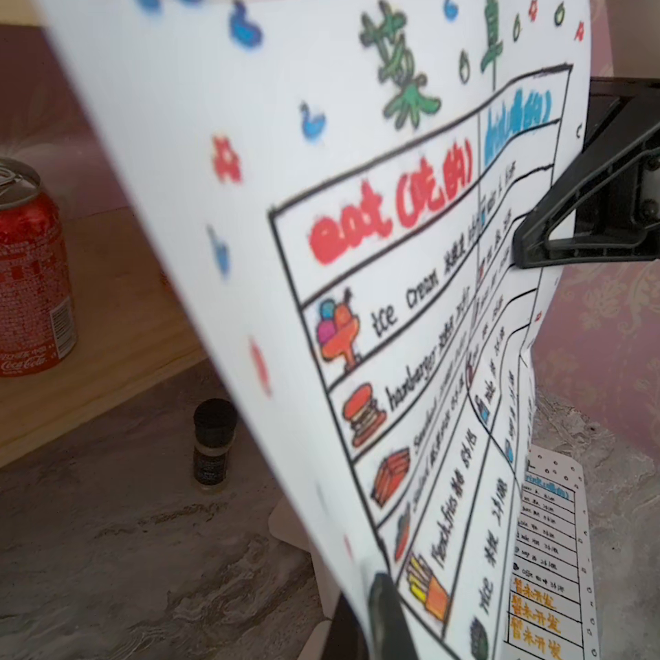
Compared with the jaws, is the small dark bottle on the left or the right?
left
Under 0.05 m from my fingertips to the sheet located at (330, 89)?
no
please estimate depth for the small dark bottle
(in meters) Roughly is fine. Leave out the unit.
0.46
